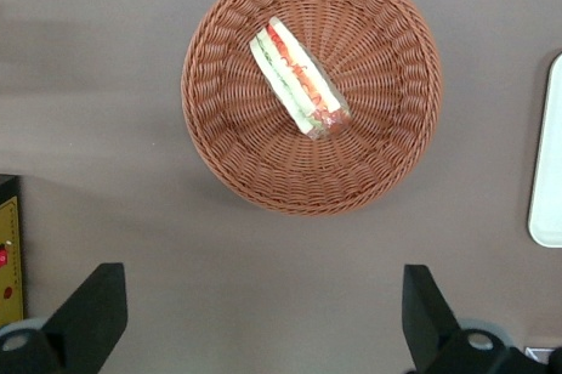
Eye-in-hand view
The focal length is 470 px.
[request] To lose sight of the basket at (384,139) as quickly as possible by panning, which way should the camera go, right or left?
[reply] left
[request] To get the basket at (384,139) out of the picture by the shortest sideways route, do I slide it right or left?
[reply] right
